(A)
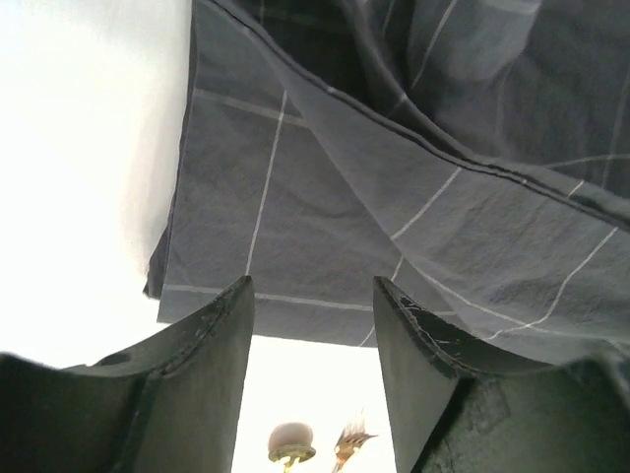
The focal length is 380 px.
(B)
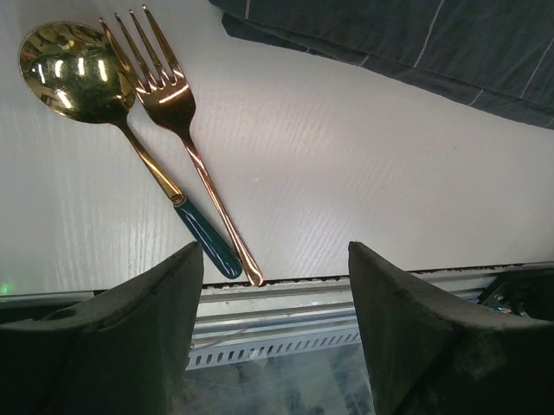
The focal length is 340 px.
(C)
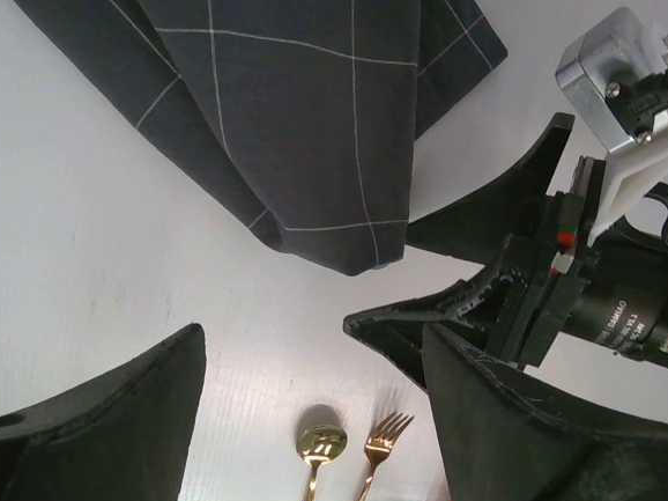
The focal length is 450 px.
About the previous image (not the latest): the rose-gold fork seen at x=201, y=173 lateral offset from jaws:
Left: 42 millimetres
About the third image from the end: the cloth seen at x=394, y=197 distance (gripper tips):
66 millimetres
